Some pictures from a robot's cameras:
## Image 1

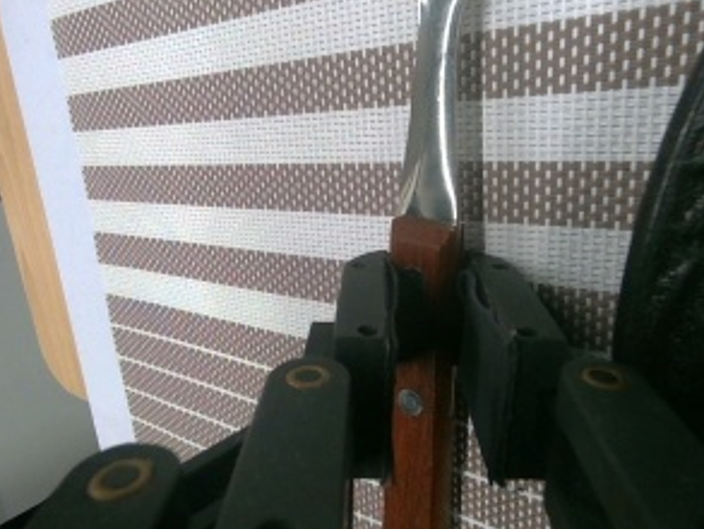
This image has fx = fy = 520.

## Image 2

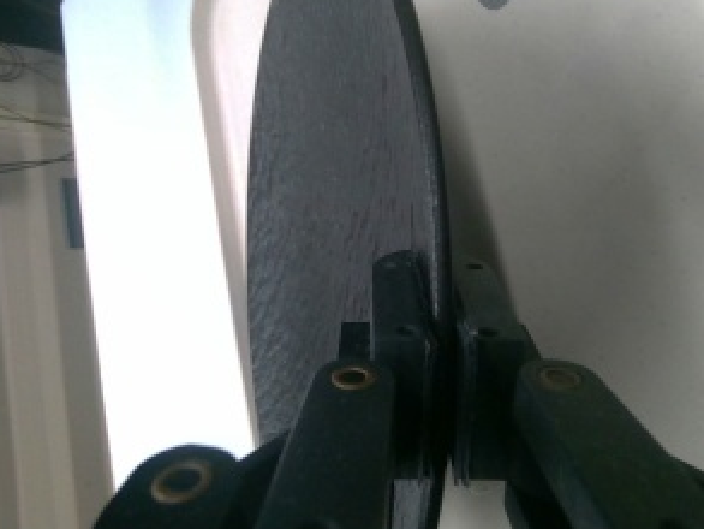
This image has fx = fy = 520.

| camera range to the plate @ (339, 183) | 17.4 cm |
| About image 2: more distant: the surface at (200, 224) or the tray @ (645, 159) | the surface at (200, 224) |
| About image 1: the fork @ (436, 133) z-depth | 9.3 cm |
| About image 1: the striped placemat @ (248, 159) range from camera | 13.3 cm |
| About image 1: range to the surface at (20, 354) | 112.0 cm |
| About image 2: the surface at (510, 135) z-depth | 15.7 cm |
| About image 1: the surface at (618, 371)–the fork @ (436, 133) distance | 5.0 cm |
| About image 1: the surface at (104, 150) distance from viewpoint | 16.8 cm |
